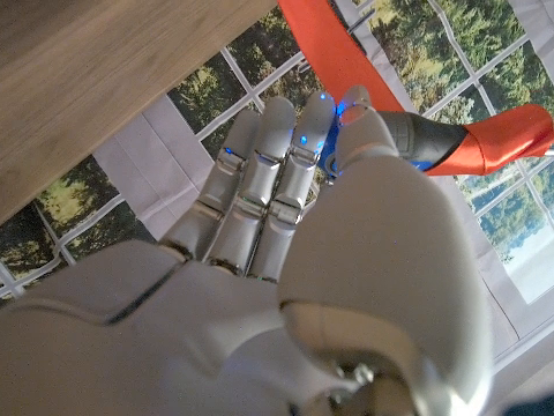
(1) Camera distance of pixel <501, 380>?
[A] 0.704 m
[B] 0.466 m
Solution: B
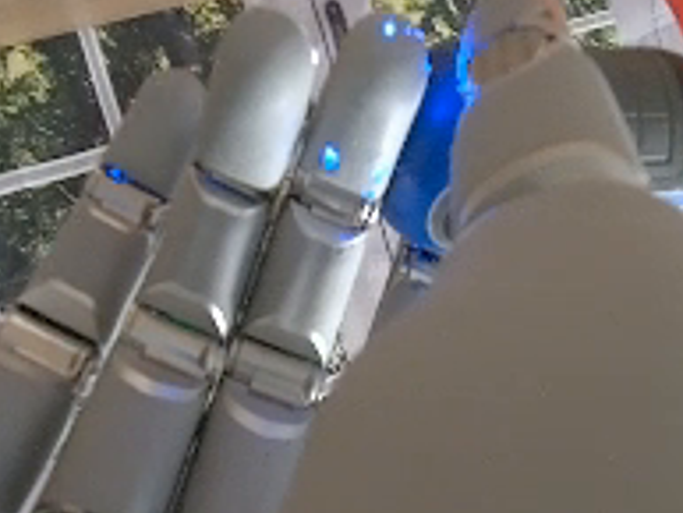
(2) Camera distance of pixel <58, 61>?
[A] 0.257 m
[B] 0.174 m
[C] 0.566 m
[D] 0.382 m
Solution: C
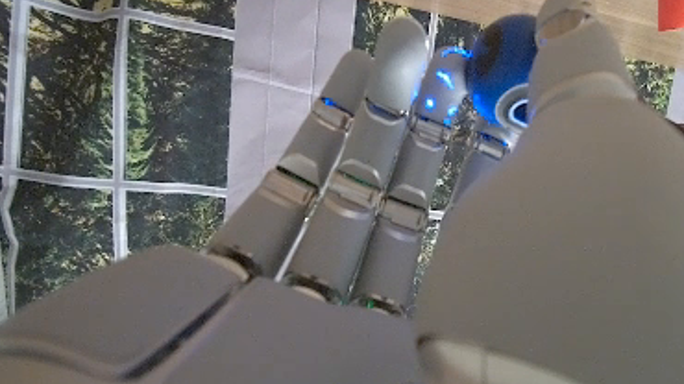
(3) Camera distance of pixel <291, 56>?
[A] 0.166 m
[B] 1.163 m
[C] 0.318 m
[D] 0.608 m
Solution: D
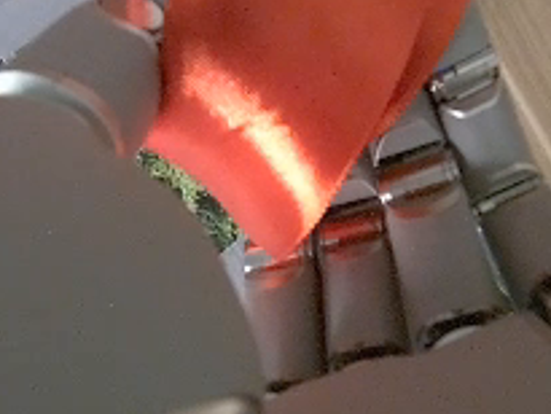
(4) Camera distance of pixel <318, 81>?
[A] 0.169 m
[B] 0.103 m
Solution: B
